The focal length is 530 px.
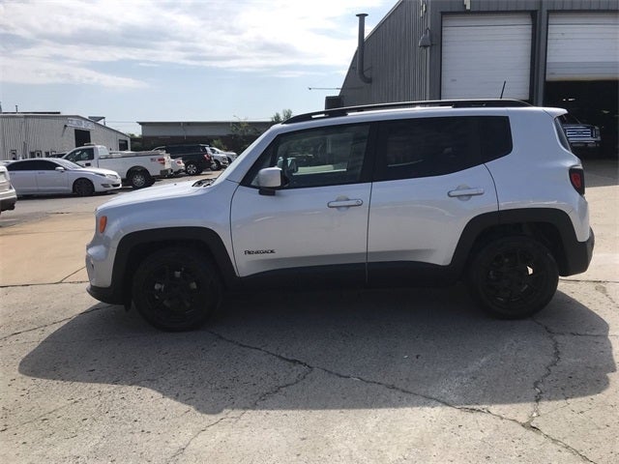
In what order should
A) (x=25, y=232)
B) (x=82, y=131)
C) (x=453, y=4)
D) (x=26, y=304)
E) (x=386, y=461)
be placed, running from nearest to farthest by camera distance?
1. (x=386, y=461)
2. (x=26, y=304)
3. (x=25, y=232)
4. (x=453, y=4)
5. (x=82, y=131)

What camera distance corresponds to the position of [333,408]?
3.44 meters

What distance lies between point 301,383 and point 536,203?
2.50m

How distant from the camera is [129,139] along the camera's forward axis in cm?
6075

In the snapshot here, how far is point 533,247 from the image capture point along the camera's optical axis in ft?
15.1

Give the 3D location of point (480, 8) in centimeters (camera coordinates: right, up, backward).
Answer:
(481, 630, -1505)

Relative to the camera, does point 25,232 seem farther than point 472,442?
Yes

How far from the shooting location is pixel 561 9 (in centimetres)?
1520

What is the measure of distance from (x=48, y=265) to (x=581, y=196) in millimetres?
7078

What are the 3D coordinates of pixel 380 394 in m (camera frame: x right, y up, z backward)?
(0.48, -1.10, -3.59)

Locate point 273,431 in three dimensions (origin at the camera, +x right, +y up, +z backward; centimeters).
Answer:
(-22, -120, -321)

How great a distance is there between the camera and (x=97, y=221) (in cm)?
488

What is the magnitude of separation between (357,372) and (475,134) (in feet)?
7.59

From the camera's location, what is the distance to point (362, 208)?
14.8 feet

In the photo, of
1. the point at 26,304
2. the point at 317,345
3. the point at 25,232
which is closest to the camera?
the point at 317,345

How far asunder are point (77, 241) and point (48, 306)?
408 cm

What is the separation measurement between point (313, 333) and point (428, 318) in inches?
43.5

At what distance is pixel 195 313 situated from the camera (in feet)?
15.6

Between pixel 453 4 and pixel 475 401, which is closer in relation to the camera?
pixel 475 401

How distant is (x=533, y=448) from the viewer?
2930mm

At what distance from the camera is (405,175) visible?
460 cm

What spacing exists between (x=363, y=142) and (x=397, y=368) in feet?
6.38

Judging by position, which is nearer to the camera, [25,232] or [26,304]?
[26,304]
